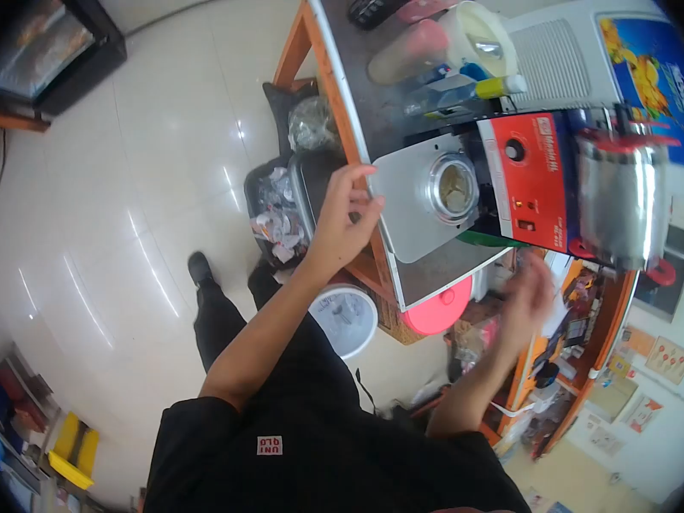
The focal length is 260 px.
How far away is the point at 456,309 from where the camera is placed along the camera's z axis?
977mm

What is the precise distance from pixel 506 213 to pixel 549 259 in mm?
796

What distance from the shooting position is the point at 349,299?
113.8 cm

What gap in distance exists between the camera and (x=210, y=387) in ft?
0.934

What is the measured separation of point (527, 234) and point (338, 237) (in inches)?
11.45

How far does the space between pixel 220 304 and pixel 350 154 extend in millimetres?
880

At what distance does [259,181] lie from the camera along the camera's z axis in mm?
842

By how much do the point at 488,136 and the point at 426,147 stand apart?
0.335 feet

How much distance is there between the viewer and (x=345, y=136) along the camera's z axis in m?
0.513

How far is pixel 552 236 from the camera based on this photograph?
28.8 centimetres

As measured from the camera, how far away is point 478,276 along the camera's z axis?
5.136 ft

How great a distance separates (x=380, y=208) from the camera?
1.104 ft

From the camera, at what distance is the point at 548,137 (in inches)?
8.87

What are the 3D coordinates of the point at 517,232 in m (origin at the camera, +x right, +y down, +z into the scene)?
(0.281, -0.039, 0.354)

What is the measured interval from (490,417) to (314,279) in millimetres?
2254

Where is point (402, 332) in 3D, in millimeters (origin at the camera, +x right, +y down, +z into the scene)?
(235, 294, 973)

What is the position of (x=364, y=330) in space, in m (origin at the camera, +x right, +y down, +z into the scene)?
(0.104, 0.349, 1.211)
